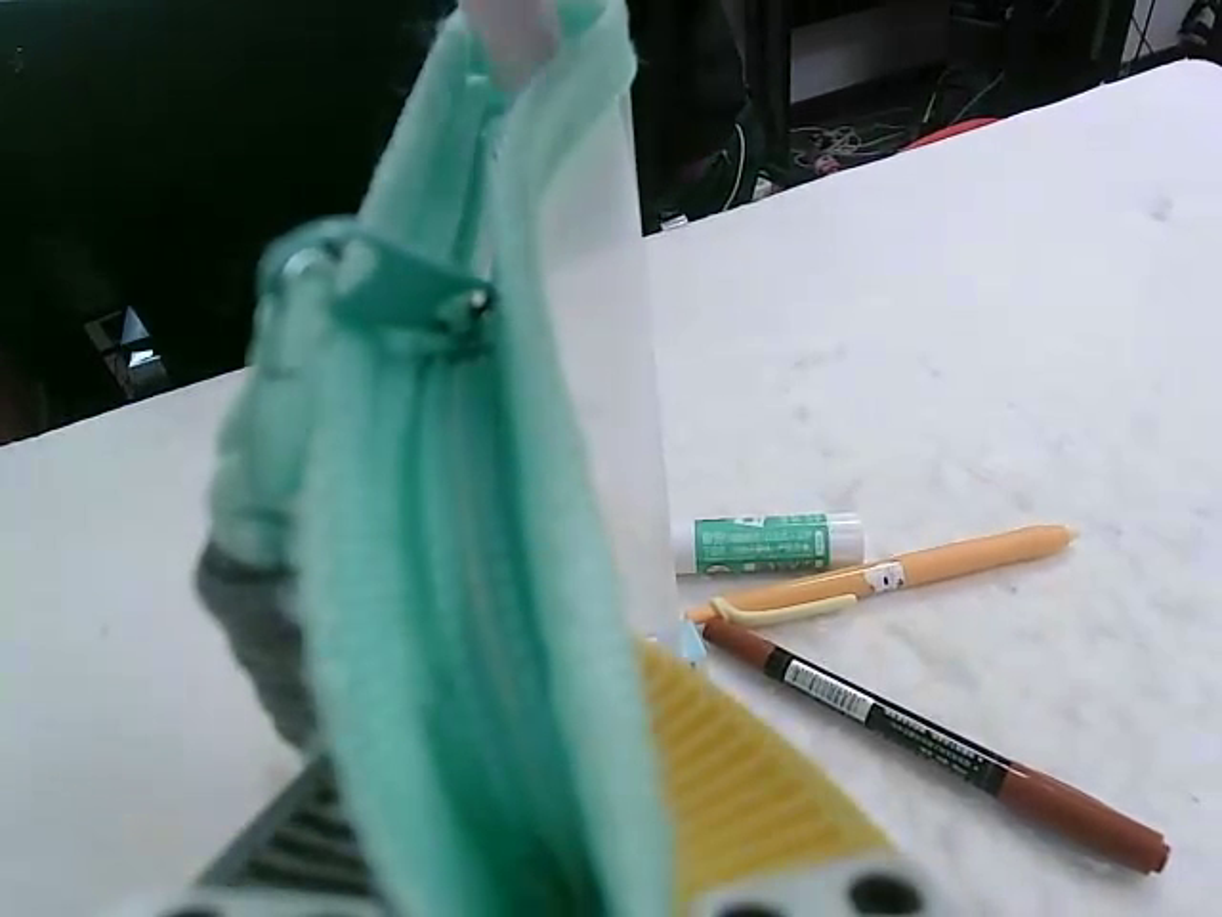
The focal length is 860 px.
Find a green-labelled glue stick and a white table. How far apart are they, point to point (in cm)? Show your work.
Green-labelled glue stick: at (774, 545), depth ≈ 31.2 cm
White table: at (993, 344), depth ≈ 40.4 cm
Gap across the image ≈ 14.7 cm
Depth gap = 40.4 - 31.2 = 9.2 cm
Distance = √(gap across the image² + depth gap²) = √(14.7² + 9.2²) = 17.3 cm
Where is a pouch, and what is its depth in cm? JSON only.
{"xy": [480, 575], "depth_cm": 11.9}
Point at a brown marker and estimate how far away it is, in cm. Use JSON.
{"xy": [936, 742], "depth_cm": 25.1}
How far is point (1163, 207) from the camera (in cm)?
47.8
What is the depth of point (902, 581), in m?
0.30
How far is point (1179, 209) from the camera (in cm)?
47.4
